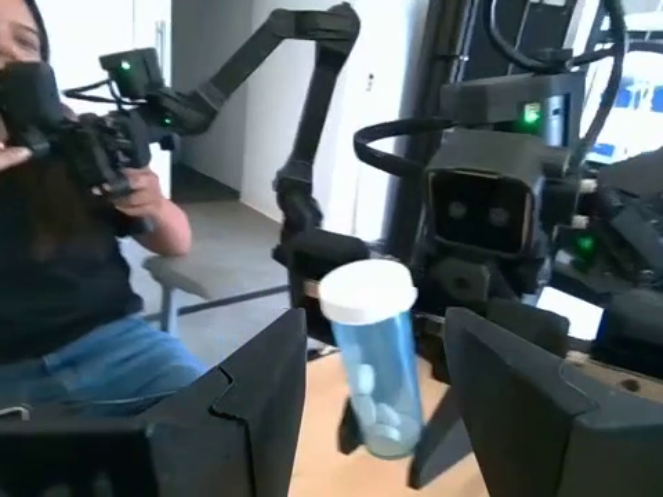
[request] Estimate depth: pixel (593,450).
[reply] 0.054 meters
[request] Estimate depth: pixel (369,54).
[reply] 2.824 meters
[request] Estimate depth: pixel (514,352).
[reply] 0.079 meters
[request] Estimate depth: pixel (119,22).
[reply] 2.510 meters
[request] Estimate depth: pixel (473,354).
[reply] 0.088 meters
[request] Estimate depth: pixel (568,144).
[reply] 0.219 meters
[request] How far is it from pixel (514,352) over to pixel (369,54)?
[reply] 3.022 meters
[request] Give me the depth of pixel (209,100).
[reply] 0.647 meters
